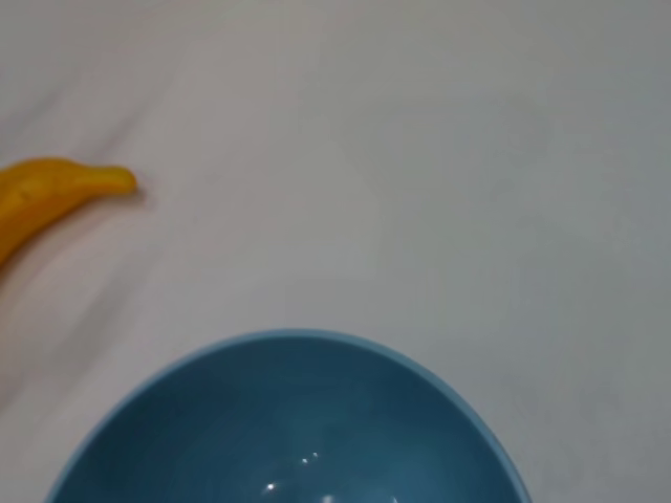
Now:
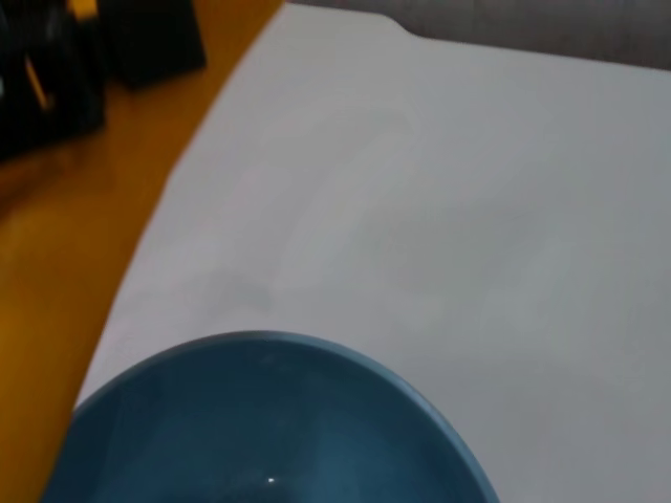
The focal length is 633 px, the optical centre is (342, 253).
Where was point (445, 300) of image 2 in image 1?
[372, 175]
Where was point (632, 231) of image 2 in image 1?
[574, 96]
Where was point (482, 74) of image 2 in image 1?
out of view
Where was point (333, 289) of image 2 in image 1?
[256, 167]
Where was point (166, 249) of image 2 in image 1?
[78, 128]
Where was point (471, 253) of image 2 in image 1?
[403, 124]
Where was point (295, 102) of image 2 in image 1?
out of view
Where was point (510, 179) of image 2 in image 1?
[449, 44]
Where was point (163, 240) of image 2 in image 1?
[75, 118]
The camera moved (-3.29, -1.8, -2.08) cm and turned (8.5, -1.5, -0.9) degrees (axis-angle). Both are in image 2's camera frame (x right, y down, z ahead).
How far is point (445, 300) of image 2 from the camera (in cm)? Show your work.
Same point in image 1: (372, 175)
Lens distortion: small
Without the rotation = (372, 175) rotated by (-8.5, 1.5, 0.9) degrees = (389, 270)
Parallax in x = 389 - 445 = -56 px
Pixels from centre = 389 - 342 = 47 px
Depth = (focal length × move right - pixels from centre × move ahead) / parallax = (633 × (-3.29) - 47 × (-2.08)) / (-56) = (-2082.57 - (-97.76)) / (-56) = -1984.81 / (-56) = 35.4 cm
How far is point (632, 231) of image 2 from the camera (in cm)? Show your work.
Same point in image 1: (574, 96)
Lens distortion: small
Without the rotation = (574, 96) rotated by (-8.5, 1.5, 0.9) degrees = (589, 195)
Parallax in x = 589 - 632 = -43 px
Pixels from centre = 589 - 342 = 247 px
Depth = (focal length × move right - pixels from centre × move ahead) / parallax = (633 × (-3.29) - 247 × (-2.08)) / (-43) = (-2082.57 - (-513.76)) / (-43) = -1568.81 / (-43) = 36.5 cm
